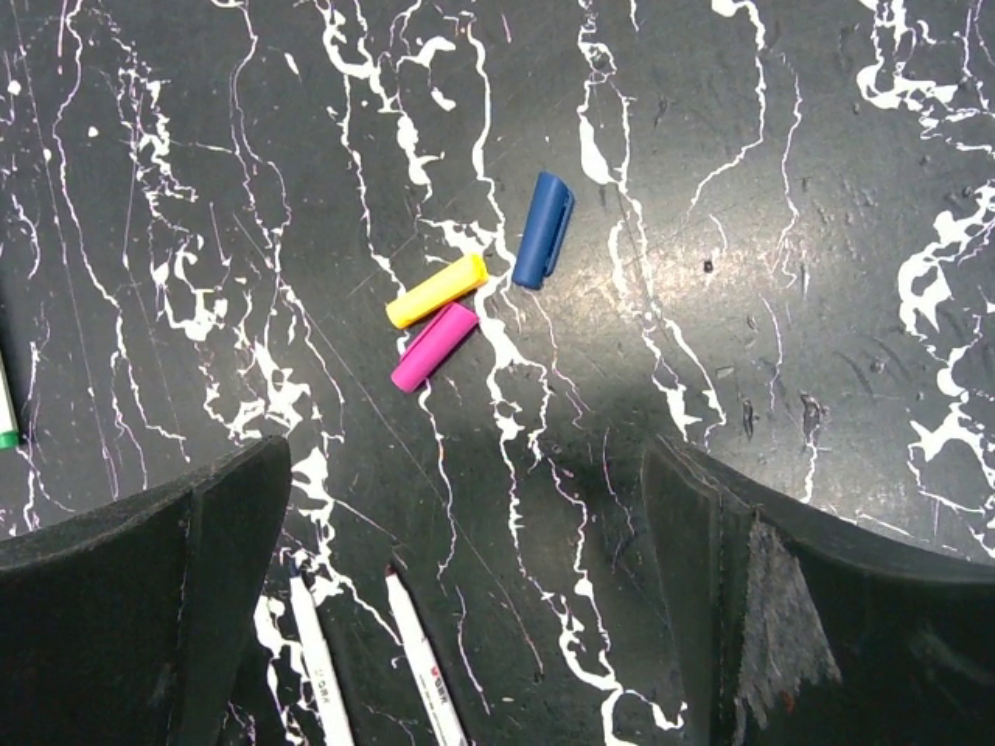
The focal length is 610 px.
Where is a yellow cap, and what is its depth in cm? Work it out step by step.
Pixel: (464, 275)
Edges: (388, 317), (484, 264)
Size in pixels = sqrt((484 - 388)**2 + (317 - 264)**2) = 110 px
Actual size ~ 4.2 cm
Depth = focal length * actual size / size in pixels = 610 * 4.2 / 110 = 23.3 cm
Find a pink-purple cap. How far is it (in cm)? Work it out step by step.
Pixel: (454, 322)
Edges: (395, 384), (465, 310)
Size in pixels = sqrt((465 - 395)**2 + (384 - 310)**2) = 102 px
Actual size ~ 4.0 cm
Depth = focal length * actual size / size in pixels = 610 * 4.0 / 102 = 23.9 cm
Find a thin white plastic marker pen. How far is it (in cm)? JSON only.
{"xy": [420, 653], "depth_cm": 24.6}
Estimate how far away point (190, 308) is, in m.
0.269
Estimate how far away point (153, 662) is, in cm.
8.6
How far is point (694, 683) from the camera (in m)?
0.114
